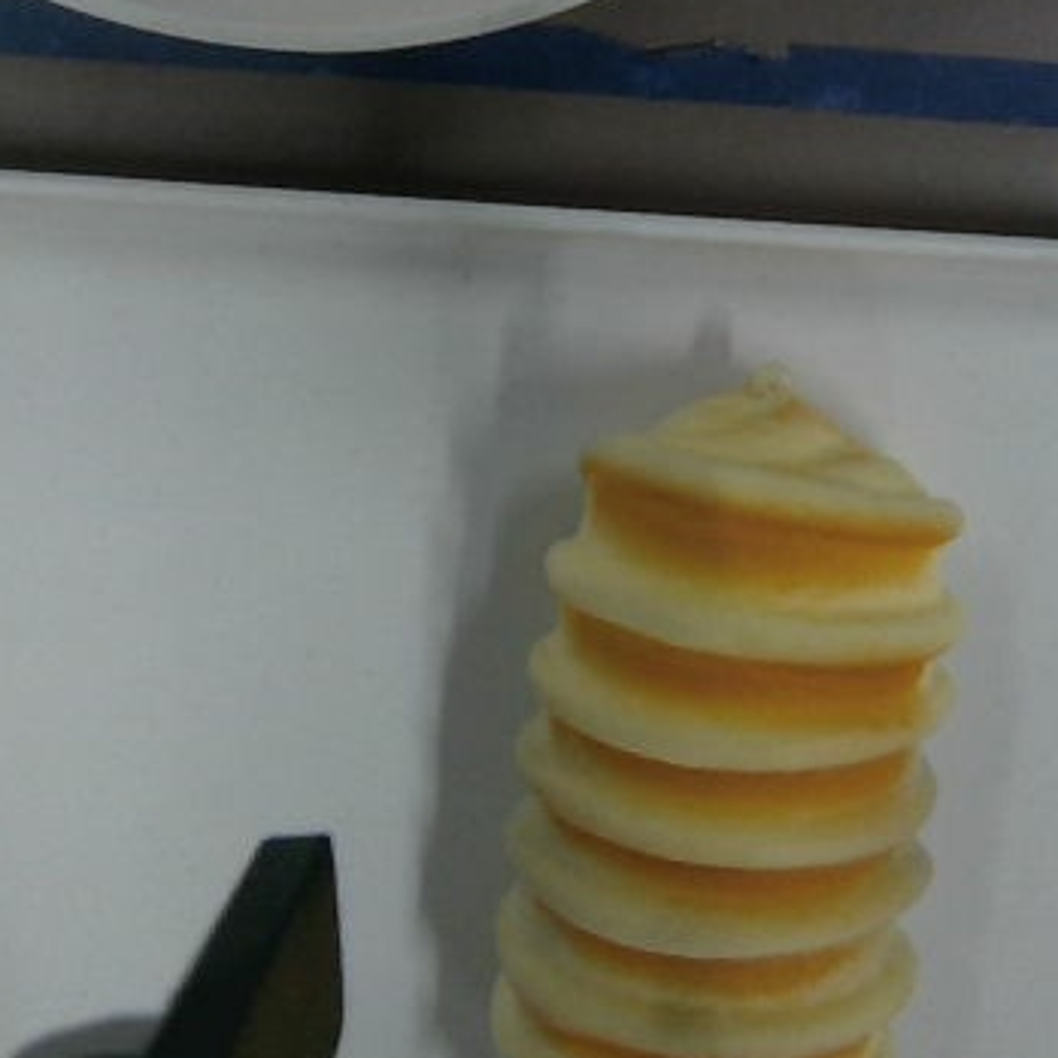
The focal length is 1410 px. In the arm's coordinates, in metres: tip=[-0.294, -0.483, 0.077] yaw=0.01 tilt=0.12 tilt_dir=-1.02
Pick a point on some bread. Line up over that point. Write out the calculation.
Bread: pixel (738, 716)
Where the gripper would land: (722, 717)
Gap right in the picture ≈ 0.003 m
Gap up in the picture ≈ 0.000 m
Picture right, in the arm's axes = (cos(yaw), sin(yaw)) = (cos(0.01), sin(0.01)) = (1.000, 0.010)
Picture up, in the arm's axes = (-sin(yaw), cos(yaw)) = (-0.010, 1.000)
Move = gap right × picture right + gap up × picture up = 0.003 × (1.000, 0.010) + 0.000 × (-0.010, 1.000) = (0.003, 0.000) m
Goal = tip + move = (-0.294, -0.483) + (0.003, 0.000) = (-0.291, -0.483) m
Distance to move = √(0.003² + 0.000²) = 0.003 m
Lined up before moving (within 0.02 m)? 0.003 < 0.02, so yes
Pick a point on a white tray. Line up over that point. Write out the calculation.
White tray: pixel (40, 626)
Where the gripper would land: (722, 717)
Gap right in the picture ≈ -0.107 m
Gap up in the picture ≈ 0.000 m
Picture right, in the arm's axes = (cos(yaw), sin(yaw)) = (cos(0.01), sin(0.01)) = (1.000, 0.010)
Picture up, in the arm's axes = (-sin(yaw), cos(yaw)) = (-0.010, 1.000)
Move = gap right × picture right + gap up × picture up = -0.107 × (1.000, 0.010) + 0.000 × (-0.010, 1.000) = (-0.107, -0.001) m
Goal = tip + move = (-0.294, -0.483) + (-0.107, -0.001) = (-0.401, -0.484) m
Distance to move = √((-0.107)² + (-0.001)²) = 0.107 m
Lined up before moving (within 0.02 m)? 0.107 ≥ 0.02, so no
